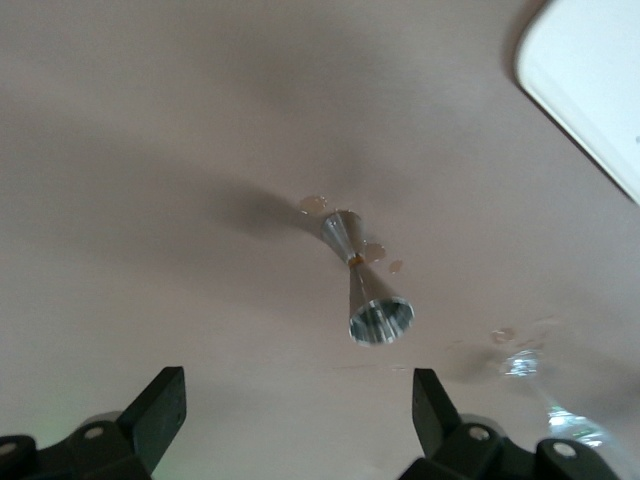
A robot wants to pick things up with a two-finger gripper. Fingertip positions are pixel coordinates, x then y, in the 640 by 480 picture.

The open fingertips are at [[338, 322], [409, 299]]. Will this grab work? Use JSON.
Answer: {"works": true}

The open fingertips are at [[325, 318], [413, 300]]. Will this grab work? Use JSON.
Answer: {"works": true}

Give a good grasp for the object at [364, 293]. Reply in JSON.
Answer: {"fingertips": [[331, 319], [413, 283]]}

